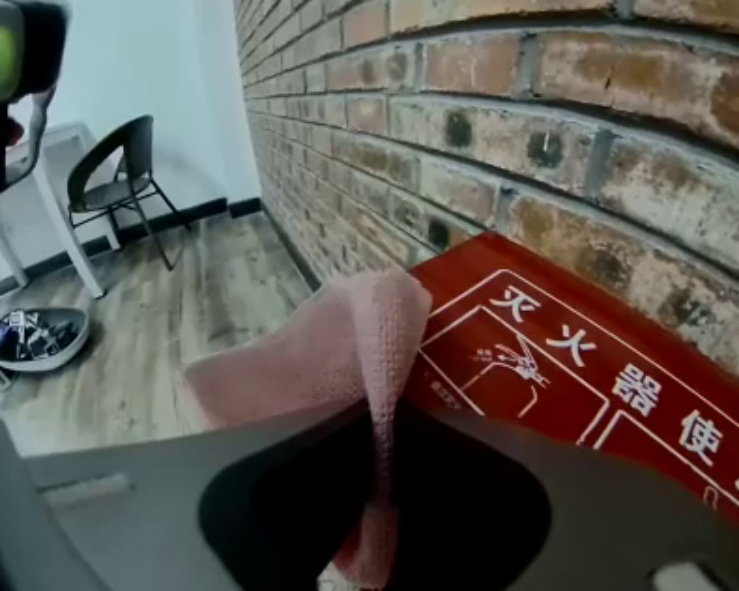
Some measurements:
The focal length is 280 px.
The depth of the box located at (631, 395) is 97 millimetres.
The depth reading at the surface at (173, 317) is 952 millimetres.
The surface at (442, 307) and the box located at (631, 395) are 106 millimetres apart.
